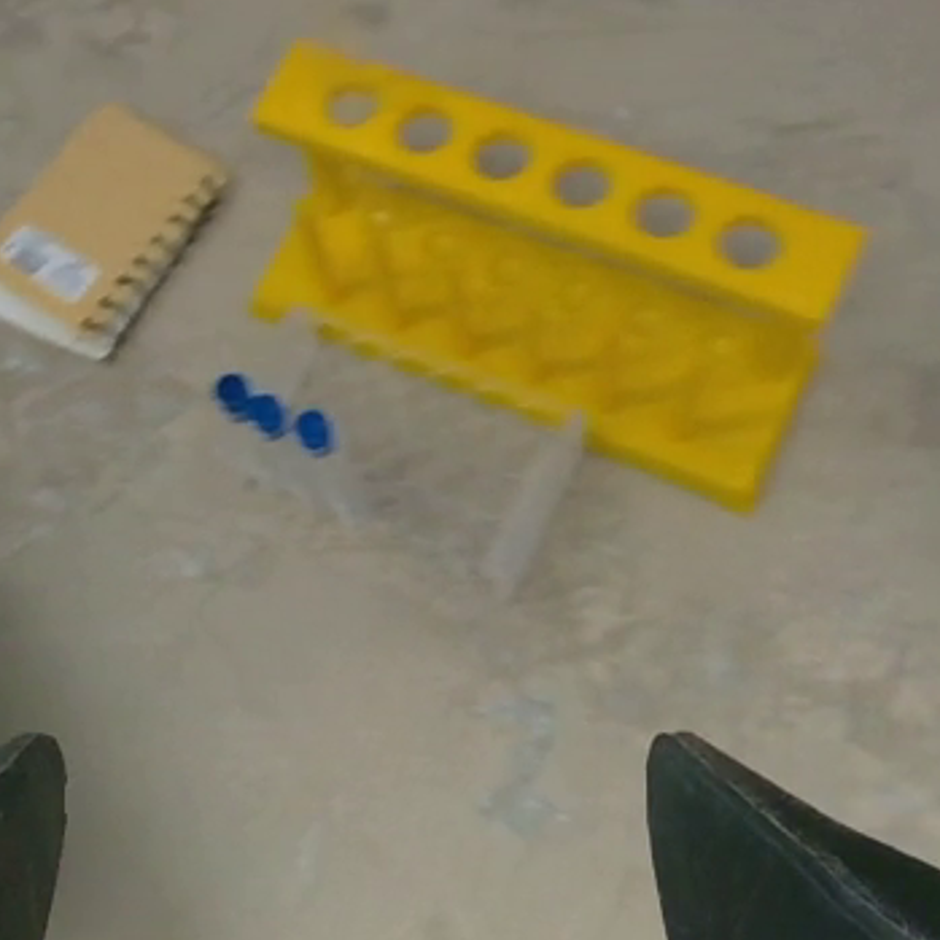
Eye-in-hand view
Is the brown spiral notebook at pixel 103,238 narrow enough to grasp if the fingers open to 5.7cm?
nope

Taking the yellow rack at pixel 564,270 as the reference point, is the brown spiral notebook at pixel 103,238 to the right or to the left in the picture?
left

